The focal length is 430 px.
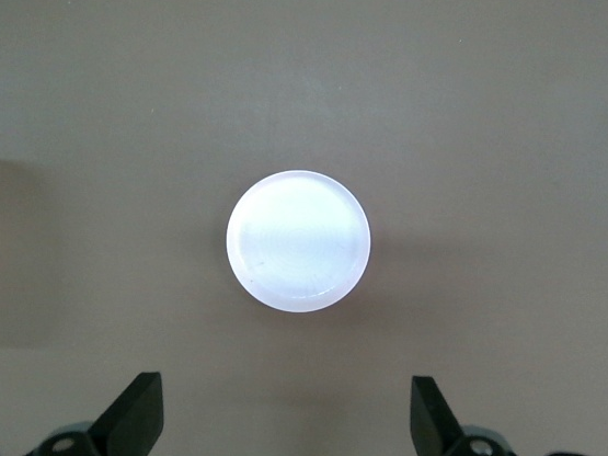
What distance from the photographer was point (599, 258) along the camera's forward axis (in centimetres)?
54.4

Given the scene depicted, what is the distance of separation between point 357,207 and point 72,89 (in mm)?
391

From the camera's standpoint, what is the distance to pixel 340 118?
0.536 meters

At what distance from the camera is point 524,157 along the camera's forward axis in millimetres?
532

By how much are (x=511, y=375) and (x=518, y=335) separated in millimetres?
57

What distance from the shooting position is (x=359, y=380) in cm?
58.1

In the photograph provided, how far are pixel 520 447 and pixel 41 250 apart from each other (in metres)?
0.717

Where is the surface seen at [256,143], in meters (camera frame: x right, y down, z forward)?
(-0.060, -0.108, 0.544)

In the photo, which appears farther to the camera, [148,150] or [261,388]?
[261,388]

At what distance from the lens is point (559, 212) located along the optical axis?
0.539m

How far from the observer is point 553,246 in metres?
0.545

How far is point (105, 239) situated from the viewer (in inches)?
22.44

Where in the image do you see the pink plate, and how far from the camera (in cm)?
(298, 241), 55.3 cm

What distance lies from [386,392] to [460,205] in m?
0.276

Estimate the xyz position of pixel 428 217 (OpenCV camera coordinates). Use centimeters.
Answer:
(16.3, -1.4, 54.7)

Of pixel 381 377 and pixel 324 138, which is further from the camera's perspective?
pixel 381 377

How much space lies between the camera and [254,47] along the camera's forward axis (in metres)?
0.528
